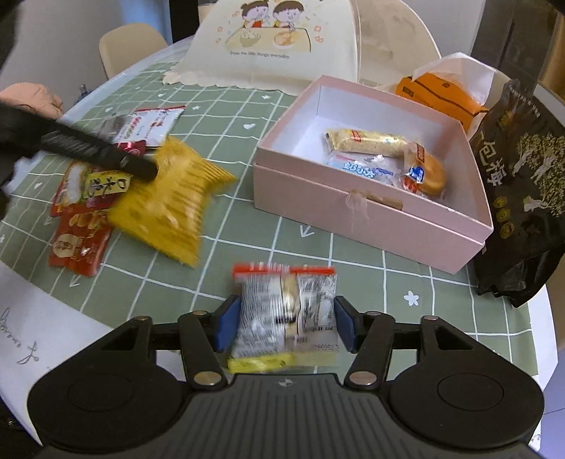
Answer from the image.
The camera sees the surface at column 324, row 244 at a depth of 219 millimeters.
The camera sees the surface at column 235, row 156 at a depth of 280 millimeters.
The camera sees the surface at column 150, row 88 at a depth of 407 millimeters.
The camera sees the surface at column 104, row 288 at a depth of 179 millimeters.
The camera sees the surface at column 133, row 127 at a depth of 289 millimeters.
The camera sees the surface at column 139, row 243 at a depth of 207 millimeters.
